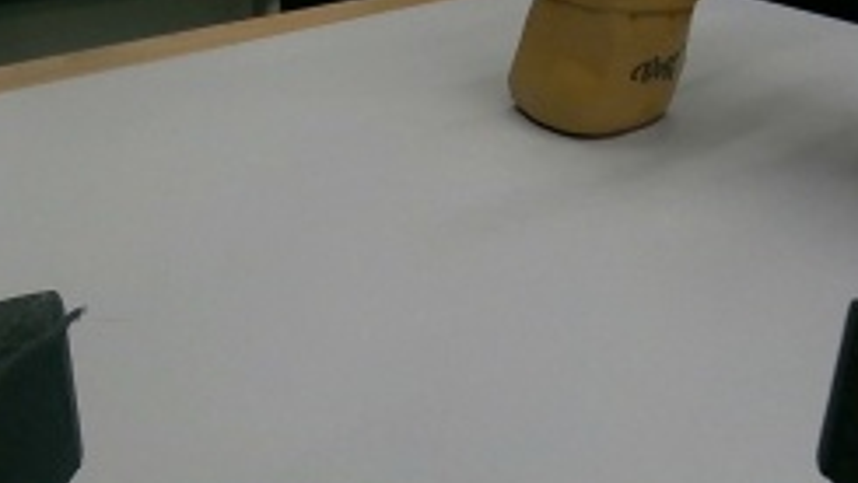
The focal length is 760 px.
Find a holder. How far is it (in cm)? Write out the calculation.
Position in the image: (607, 50)
Edge pixels: (534, 10), (686, 55)
Apparent span = sqrt((686 - 534)^2 + (55 - 10)^2) = 159 px
Real span: about 7.4 cm
Depth = focal length * real span / apparent span = 760 * 7.4 / 159 = 35.4 cm
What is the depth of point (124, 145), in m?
0.340
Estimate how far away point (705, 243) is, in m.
0.288
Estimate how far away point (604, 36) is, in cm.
33.2
